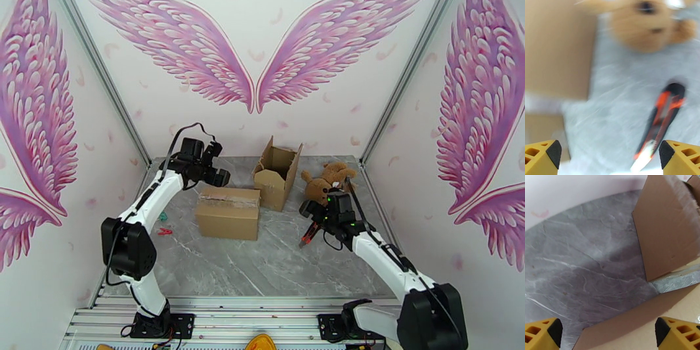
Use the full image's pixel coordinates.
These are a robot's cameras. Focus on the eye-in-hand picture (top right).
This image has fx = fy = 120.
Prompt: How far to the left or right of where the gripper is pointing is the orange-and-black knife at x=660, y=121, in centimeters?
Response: right: 7.6 cm

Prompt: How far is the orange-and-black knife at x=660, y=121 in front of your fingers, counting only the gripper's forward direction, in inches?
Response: 2.8 in

